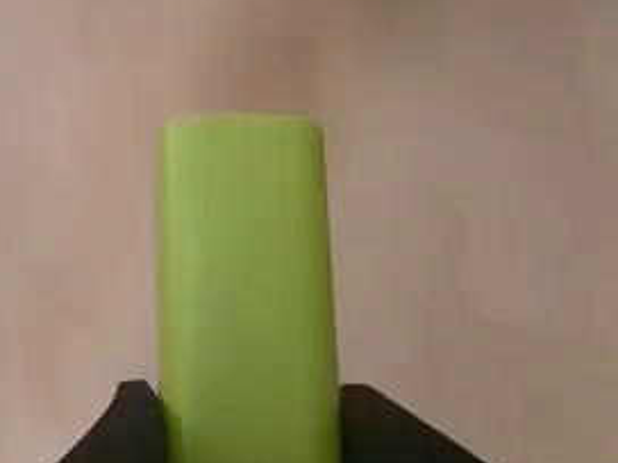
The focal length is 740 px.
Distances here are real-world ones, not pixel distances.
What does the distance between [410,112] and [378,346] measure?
0.085m

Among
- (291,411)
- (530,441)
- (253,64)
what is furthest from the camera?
(253,64)

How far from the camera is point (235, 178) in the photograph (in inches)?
3.92

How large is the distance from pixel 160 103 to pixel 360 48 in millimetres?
74

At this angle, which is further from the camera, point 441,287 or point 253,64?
point 253,64

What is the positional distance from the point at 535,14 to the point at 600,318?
0.385 feet

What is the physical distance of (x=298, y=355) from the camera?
9.2 centimetres

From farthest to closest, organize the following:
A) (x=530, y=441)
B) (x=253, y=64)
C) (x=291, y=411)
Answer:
(x=253, y=64) > (x=530, y=441) > (x=291, y=411)

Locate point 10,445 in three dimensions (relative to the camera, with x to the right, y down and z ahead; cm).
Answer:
(-8.1, 5.8, 18.5)

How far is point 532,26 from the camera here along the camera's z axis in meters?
0.289

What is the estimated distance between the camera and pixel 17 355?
19.7cm

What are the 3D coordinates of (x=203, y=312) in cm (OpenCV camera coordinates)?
(-1.4, 1.0, 9.3)

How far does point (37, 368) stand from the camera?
0.645ft

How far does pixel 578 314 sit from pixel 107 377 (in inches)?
5.57

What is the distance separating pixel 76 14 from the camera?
25.8 cm

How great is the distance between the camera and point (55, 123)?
0.236 meters

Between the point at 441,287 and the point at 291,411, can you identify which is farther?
the point at 441,287

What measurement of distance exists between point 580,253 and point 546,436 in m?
0.062

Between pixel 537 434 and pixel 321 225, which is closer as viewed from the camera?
pixel 321 225

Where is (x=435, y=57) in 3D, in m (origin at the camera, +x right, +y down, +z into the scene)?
(0.042, -0.059, 0.275)

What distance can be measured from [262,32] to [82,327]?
0.125m

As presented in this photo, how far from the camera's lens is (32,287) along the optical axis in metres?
0.208

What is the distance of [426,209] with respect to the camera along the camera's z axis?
0.245 meters
